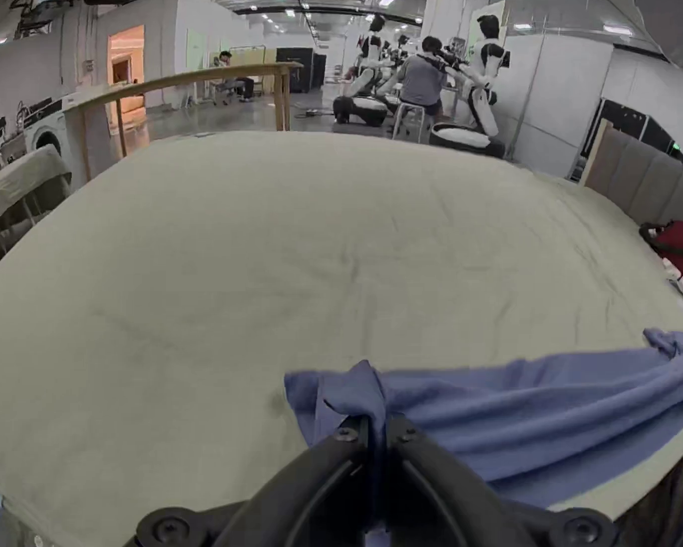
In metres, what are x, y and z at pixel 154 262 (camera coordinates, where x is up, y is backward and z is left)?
(0.018, -0.336, 0.255)

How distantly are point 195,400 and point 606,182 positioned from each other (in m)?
1.579

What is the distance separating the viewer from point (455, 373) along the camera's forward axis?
0.225 metres

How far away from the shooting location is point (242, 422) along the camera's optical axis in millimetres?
186

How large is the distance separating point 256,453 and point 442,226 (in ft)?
1.365

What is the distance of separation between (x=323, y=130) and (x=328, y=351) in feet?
11.372

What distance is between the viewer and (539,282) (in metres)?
0.344

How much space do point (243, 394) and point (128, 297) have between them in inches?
8.11

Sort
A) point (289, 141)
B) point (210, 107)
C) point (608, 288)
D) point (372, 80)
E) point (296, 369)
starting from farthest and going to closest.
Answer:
point (210, 107), point (372, 80), point (289, 141), point (608, 288), point (296, 369)

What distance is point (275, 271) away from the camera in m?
0.331

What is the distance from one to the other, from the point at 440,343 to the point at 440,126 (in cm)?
273.4

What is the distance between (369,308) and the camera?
0.947ft

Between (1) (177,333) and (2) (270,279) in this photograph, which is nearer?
(1) (177,333)

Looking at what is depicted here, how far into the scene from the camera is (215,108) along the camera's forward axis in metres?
5.005

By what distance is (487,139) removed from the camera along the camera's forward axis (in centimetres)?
219.3

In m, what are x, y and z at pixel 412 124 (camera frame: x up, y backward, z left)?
(1.837, -3.100, -0.814)

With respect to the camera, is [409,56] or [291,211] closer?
[291,211]

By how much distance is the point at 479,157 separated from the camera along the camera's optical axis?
3.180ft

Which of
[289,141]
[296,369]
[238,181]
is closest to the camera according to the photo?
[296,369]

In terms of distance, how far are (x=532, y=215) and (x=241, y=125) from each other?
4191mm

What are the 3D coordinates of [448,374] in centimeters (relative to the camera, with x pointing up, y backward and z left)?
(-8.8, -22.5, -9.3)

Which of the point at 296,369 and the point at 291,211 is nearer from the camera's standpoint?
the point at 296,369

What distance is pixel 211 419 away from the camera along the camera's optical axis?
18.5 cm
